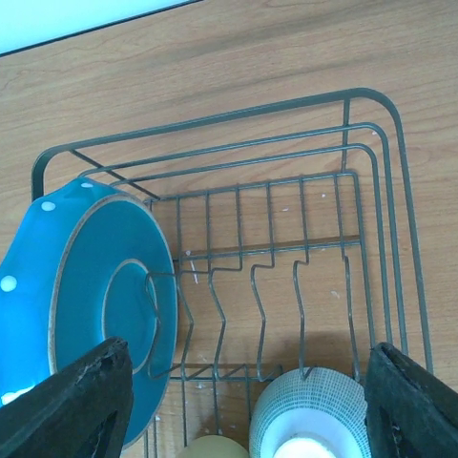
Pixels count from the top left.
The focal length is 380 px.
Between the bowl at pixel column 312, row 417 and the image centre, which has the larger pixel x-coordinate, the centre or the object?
The object
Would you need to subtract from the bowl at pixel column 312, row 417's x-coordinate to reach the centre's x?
Yes
